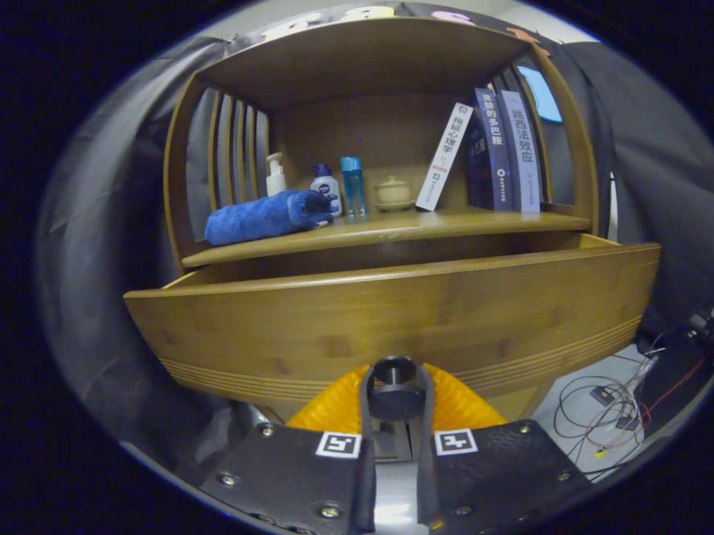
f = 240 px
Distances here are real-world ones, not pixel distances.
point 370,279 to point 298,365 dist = 9cm.
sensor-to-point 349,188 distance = 47cm.
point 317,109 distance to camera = 48cm.
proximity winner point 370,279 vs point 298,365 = Point 370,279.
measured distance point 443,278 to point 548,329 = 10cm.
